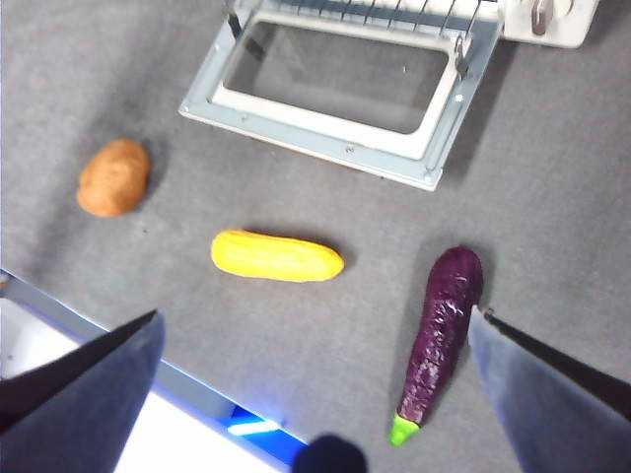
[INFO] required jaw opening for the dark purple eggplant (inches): 1.4
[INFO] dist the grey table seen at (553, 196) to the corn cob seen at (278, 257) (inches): 9.7
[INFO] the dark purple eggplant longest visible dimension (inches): 5.9
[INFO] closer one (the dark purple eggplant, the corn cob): dark purple eggplant
